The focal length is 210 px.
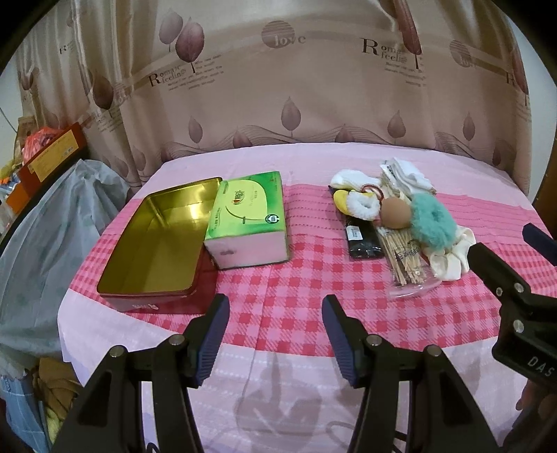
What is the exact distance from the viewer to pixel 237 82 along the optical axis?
423 mm

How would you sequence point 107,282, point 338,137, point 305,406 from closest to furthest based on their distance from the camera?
1. point 305,406
2. point 107,282
3. point 338,137

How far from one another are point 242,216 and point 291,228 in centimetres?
8.5

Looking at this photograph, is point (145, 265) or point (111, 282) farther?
point (145, 265)

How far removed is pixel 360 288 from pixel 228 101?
1.744 ft

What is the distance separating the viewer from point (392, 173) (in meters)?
0.30

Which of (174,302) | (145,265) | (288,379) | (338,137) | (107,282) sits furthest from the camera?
(338,137)

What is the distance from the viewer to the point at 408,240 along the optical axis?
236 millimetres

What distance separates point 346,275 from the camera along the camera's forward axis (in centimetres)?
24.4

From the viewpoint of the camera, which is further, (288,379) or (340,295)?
(340,295)

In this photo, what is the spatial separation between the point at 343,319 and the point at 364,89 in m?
0.52

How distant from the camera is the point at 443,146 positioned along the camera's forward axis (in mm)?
416

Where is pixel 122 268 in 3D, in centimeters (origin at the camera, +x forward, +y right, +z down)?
(28.1, -24.7, 4.5)

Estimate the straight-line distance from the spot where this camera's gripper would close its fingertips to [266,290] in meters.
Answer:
0.12

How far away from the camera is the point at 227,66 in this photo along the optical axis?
1.271ft

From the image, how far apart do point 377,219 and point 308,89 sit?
1.198 feet

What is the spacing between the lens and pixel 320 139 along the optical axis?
505 millimetres

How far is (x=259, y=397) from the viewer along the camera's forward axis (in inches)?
6.31

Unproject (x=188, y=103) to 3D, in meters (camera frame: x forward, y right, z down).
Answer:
(0.477, -0.245, -0.386)

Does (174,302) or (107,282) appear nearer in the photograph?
(174,302)

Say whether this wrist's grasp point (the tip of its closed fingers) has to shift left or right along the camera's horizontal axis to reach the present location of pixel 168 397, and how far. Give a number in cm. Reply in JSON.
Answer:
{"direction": "left", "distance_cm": 3.2}

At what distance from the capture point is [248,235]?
0.23 metres

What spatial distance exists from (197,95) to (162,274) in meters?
0.48

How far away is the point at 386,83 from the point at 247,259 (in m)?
0.50

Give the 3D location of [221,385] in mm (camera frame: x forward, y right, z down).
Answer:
(170, -53, 143)

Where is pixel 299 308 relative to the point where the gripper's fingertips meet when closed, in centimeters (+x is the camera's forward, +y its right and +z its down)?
(9.2, 2.6, 3.9)

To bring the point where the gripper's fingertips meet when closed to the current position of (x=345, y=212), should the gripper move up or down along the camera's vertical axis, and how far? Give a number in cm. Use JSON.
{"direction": "up", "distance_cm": 7.3}
